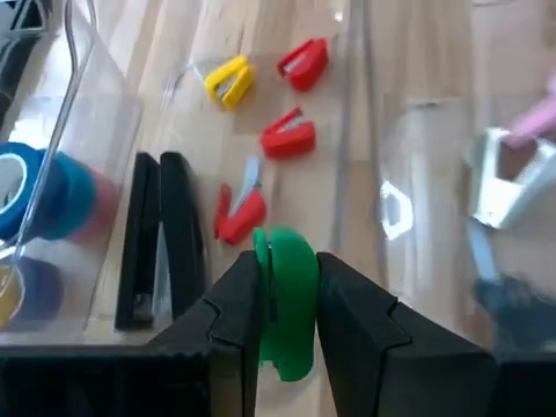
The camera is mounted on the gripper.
Q1. What's the straight distance from the green staple remover at pixel (284, 289) over to the black stapler at pixel (158, 236) (cm)? No need to be exact.
A1. They're about 19 cm apart.

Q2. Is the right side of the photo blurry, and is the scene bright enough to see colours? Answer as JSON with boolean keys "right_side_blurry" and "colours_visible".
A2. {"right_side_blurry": true, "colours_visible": true}

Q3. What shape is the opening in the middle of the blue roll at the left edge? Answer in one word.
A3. Round

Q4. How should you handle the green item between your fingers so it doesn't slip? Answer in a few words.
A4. Keep a firm, steady grip.

